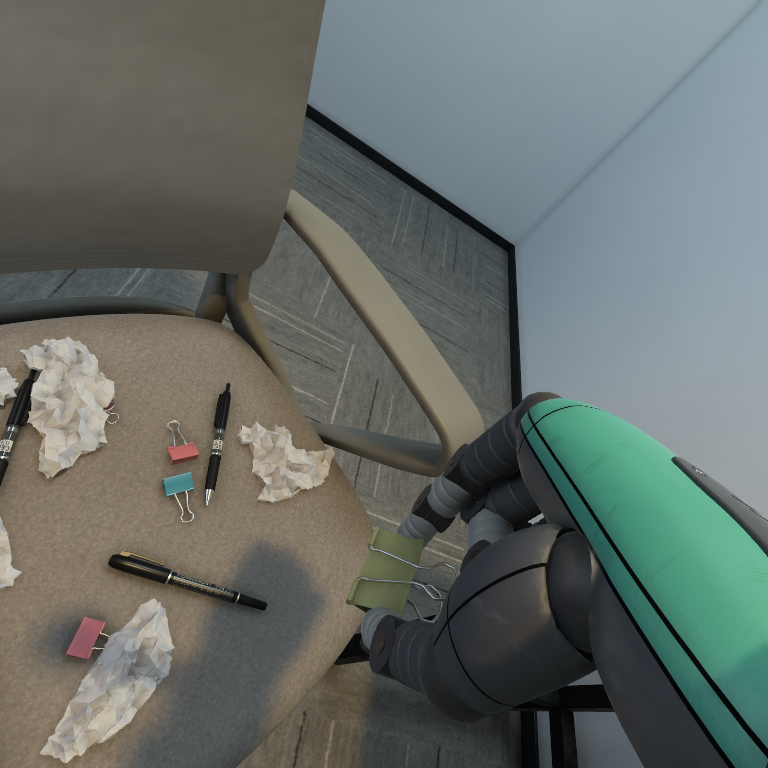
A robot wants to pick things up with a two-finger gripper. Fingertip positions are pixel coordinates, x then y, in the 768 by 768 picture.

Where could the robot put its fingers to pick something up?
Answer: [[182, 604], [198, 566]]

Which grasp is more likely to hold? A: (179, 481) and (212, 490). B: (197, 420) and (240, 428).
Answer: B

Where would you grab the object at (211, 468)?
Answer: [[205, 426], [233, 428]]

